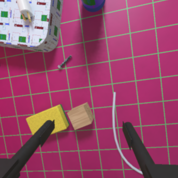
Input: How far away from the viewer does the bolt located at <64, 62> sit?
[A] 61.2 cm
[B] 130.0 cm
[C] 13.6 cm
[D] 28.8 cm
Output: D
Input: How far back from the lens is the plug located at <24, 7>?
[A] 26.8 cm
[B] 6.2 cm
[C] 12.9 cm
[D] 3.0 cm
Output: A
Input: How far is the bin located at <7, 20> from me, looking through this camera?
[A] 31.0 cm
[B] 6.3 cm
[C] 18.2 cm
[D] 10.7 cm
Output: A
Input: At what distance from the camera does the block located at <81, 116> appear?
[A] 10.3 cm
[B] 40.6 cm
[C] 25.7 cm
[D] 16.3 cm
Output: C
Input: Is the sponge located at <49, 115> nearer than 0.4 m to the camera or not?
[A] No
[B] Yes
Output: B
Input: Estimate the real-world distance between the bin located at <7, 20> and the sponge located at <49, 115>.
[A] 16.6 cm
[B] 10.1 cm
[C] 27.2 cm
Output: C
